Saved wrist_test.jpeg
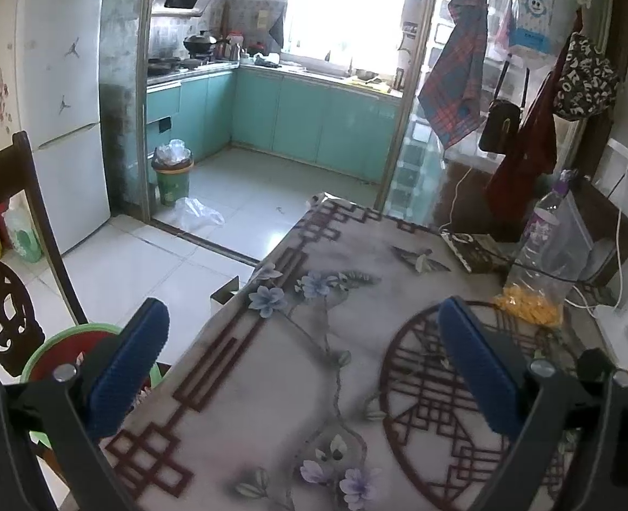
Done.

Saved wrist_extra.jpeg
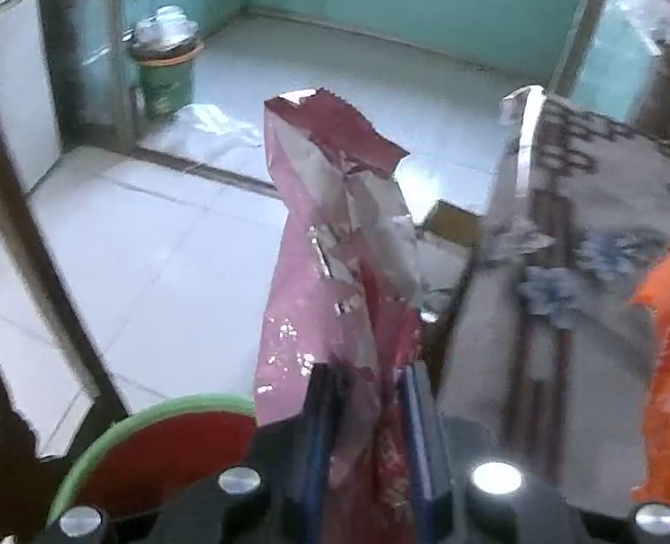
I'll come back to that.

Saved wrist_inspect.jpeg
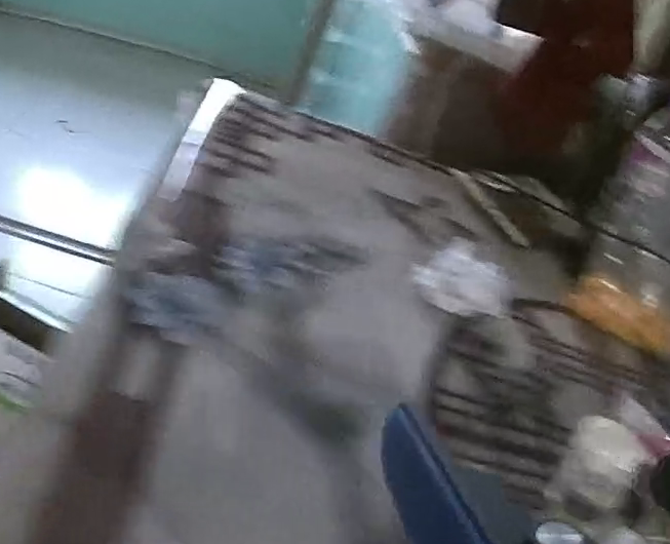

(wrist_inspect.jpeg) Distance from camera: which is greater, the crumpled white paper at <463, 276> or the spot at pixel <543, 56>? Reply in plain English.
Looks like the spot at pixel <543, 56>.
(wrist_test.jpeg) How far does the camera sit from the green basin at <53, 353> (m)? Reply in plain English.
It's about 0.43 m away.
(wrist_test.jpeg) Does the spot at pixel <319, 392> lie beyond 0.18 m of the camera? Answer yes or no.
Yes.
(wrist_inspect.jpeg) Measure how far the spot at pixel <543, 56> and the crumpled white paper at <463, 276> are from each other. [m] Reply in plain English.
Straight line: 0.75 m.
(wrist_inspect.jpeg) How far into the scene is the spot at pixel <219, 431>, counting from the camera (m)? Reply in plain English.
It's about 0.37 m away.
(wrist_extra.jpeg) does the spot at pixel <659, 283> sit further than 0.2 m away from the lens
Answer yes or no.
No.
